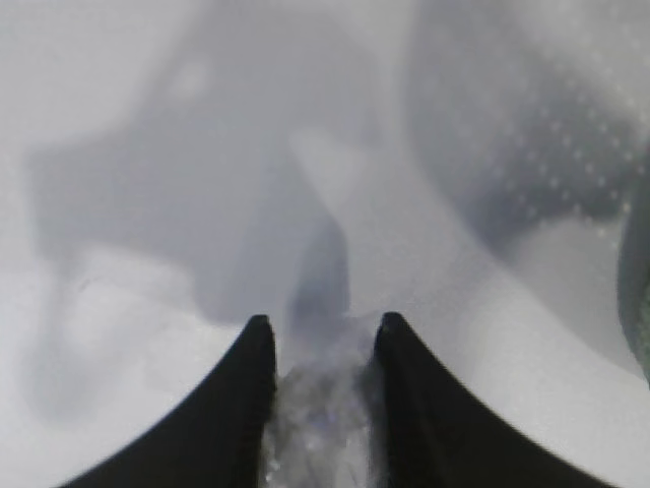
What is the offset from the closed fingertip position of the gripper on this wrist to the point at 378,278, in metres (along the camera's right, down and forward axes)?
(0.015, -0.011, 0.013)

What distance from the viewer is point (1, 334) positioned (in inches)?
5.14

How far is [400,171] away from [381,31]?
0.112 ft

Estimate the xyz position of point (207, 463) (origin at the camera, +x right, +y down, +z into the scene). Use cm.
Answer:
(-1.5, 3.1, 6.5)

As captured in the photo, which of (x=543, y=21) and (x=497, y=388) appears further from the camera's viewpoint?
(x=497, y=388)

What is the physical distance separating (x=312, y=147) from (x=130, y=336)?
0.069m

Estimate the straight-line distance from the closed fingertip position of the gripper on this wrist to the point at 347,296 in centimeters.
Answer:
1.7

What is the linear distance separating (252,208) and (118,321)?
0.047 metres

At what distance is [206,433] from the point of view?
0.072 m

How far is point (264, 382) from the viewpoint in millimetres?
97

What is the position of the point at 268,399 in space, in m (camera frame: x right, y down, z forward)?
(-0.012, 0.035, 0.101)

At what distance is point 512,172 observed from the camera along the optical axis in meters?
0.131

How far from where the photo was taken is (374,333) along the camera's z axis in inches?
5.44

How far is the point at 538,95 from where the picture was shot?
0.126 m

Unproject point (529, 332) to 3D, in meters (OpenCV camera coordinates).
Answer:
(0.057, 0.031, 0.141)

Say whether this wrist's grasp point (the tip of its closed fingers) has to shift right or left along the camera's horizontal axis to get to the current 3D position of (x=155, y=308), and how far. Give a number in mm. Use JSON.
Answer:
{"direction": "left", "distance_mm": 44}

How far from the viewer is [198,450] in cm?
6.7

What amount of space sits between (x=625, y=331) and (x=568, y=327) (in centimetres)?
1.6

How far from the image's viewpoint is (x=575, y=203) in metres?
0.134

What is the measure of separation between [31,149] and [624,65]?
0.483 ft

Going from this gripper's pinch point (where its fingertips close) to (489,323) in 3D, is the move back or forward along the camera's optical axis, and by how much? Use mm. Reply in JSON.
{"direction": "forward", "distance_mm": 19}

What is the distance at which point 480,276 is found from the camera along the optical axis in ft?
0.448

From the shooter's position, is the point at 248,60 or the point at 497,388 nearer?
the point at 248,60

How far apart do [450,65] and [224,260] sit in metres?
0.075

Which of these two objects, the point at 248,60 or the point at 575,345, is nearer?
the point at 248,60
